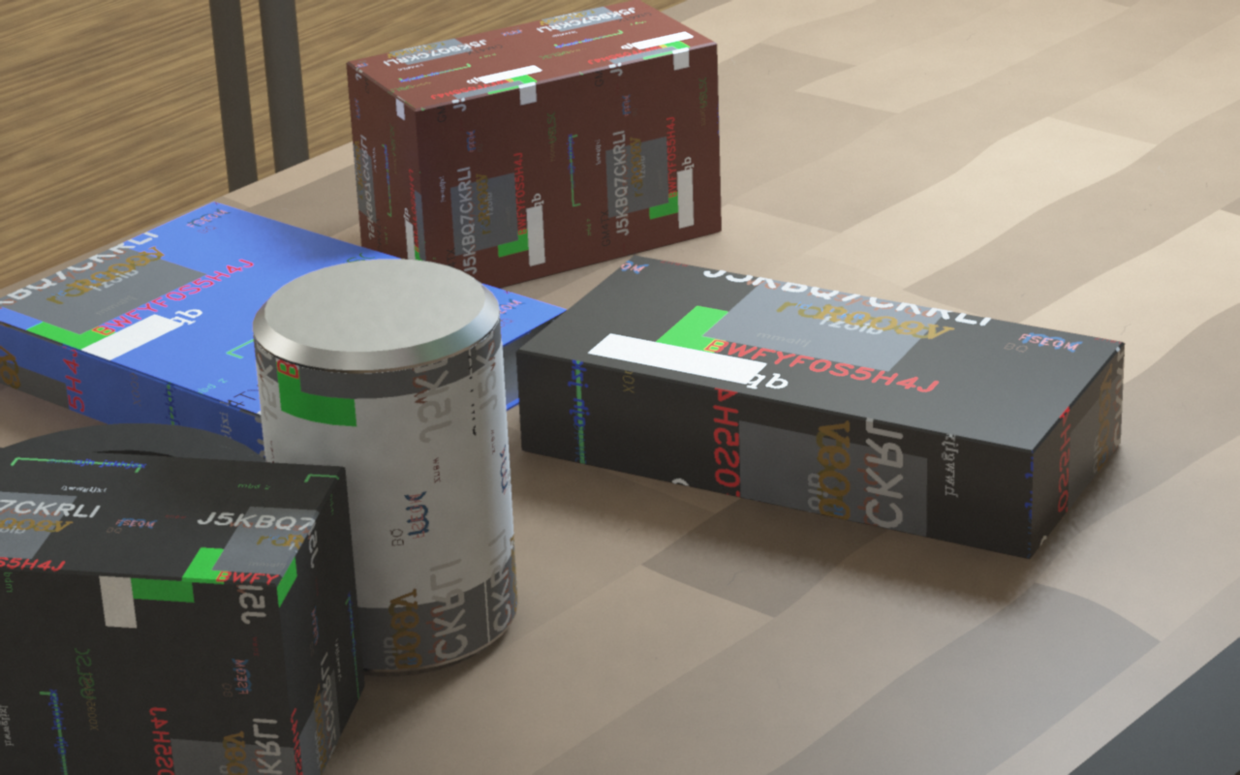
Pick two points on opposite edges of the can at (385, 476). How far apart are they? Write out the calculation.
True size ≈ 12.7 cm
Endpoints: (372, 259), (398, 675)
Apparent size = √((398 - 372)² + (675 - 259)²) = 417 px
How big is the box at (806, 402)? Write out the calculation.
True size ≈ 20.5 cm
Endpoints: (516, 351), (1109, 456)
Apparent size = √((1109 - 516)² + (456 - 351)²) = 602 px
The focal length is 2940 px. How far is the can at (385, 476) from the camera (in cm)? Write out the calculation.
Distance = focal length × true size / apparent size = 2940 × 12.7 / 417 = 89.5 cm
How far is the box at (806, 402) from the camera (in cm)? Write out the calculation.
Distance = focal length × true size / apparent size = 2940 × 20.5 / 602 = 100.1 cm
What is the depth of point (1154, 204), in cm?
120.0
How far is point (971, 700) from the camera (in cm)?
87.2
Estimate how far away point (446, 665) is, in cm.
89.6
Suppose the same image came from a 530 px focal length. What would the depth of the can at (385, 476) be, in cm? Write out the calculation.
Distance = focal length × true size / apparent size = 530 × 12.7 / 417 = 16.1 cm
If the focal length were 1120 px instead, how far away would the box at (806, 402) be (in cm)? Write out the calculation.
Distance = focal length × true size / apparent size = 1120 × 20.5 / 602 = 38.1 cm
